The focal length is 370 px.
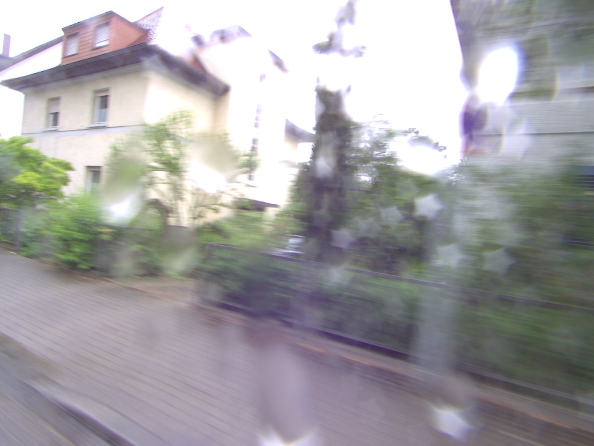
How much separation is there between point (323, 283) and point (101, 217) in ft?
17.2

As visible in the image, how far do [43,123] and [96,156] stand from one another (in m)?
4.73

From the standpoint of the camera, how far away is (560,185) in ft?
15.4

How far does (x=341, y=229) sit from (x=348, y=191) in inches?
23.5

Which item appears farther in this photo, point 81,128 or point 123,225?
point 81,128

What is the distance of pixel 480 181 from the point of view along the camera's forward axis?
6275 millimetres

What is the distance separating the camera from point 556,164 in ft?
21.9

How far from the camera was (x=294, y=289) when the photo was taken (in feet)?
15.6

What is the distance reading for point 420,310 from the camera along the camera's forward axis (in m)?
4.01

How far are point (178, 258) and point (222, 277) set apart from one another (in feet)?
13.4

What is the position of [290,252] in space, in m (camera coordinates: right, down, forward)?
(-0.10, 0.43, 5.52)

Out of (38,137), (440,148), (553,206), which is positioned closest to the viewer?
(440,148)

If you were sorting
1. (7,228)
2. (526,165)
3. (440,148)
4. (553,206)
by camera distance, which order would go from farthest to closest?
(7,228) > (526,165) > (553,206) > (440,148)

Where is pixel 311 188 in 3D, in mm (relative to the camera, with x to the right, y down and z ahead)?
(225, -492, 5591)

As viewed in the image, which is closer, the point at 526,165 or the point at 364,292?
the point at 364,292

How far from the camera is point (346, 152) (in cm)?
561

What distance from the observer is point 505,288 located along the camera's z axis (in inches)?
252

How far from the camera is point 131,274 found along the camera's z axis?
7.59 meters

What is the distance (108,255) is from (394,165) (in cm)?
667

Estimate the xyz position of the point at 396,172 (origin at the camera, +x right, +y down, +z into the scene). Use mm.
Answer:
(2381, -1160, 8859)

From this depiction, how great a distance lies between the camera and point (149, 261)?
799 centimetres

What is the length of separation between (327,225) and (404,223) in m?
7.56

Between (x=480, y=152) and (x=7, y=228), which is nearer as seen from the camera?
(x=480, y=152)
